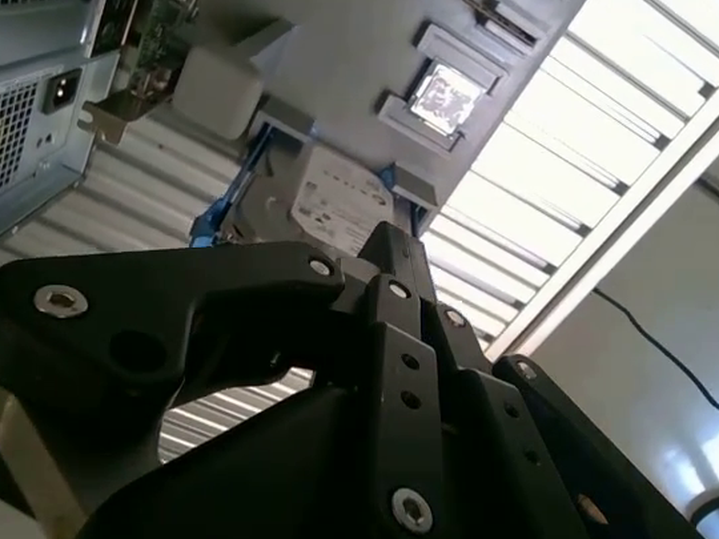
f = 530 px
Q: I want to know how far the surface at column 409, row 23 is from the camera. Give it in meters. Just the number.
A: 0.312
Q: Report the depth value at the surface at column 538, row 535. Give it in meters. Just the number.
A: 0.064
Q: If I'm looking through this camera, how far away is the surface at column 293, row 163 (meters)? Just the number.
A: 0.305
Q: Check whether the surface at column 578, row 229 lies at a greater depth than the surface at column 49, row 421.
A: Yes.
Q: What distance separates the surface at column 711, row 144 from the camera (meters)? Just the number.
A: 0.349
Q: camera to the surface at column 551, row 282 distance pls
Give it in meters. Just the number.
A: 0.415
